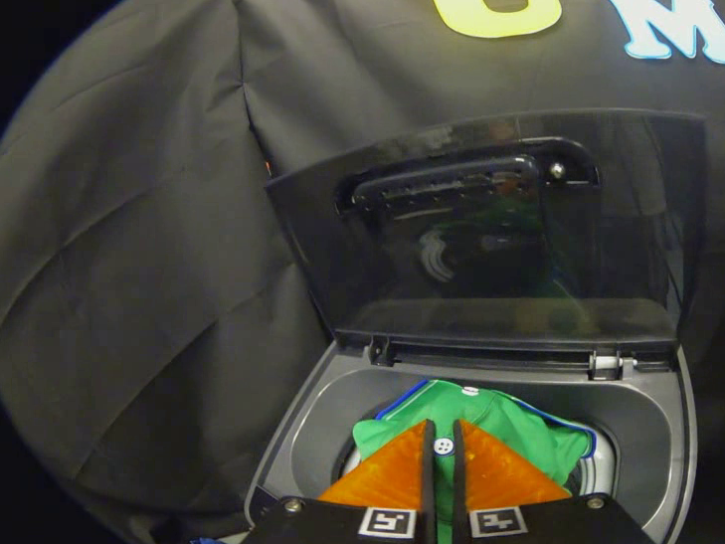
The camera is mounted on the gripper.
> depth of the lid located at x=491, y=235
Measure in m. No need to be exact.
Roughly 0.25m
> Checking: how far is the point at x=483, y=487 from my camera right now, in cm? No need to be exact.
Roughly 8cm
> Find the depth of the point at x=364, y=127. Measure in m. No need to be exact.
Roughly 0.68m
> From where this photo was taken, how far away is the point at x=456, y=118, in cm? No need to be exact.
Roughly 61cm
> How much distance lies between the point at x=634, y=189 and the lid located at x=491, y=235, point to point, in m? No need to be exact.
Roughly 0.12m
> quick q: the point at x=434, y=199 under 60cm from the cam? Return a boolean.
True
